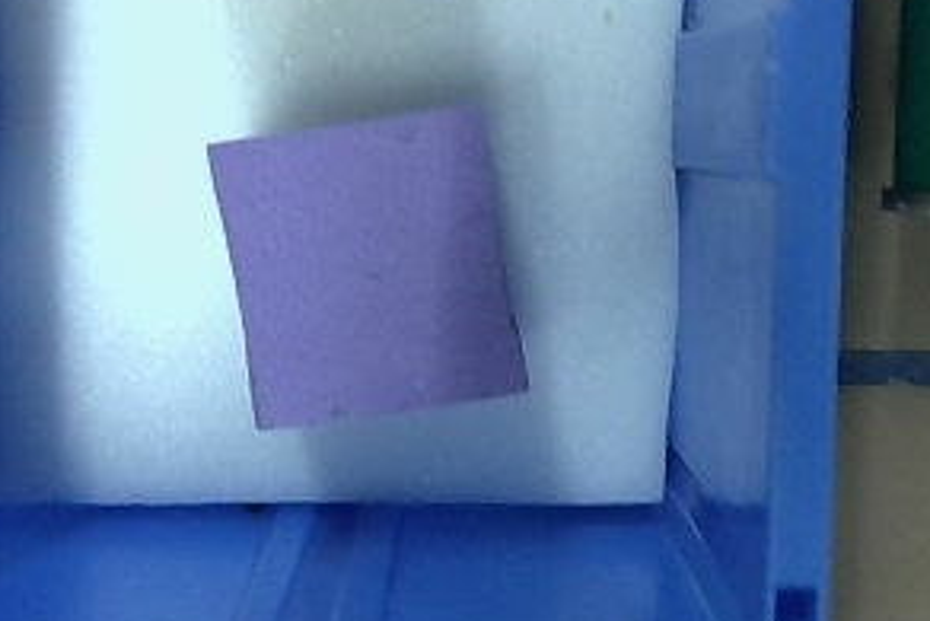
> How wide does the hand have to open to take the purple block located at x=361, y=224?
5.6cm
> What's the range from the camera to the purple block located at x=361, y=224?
31.2cm
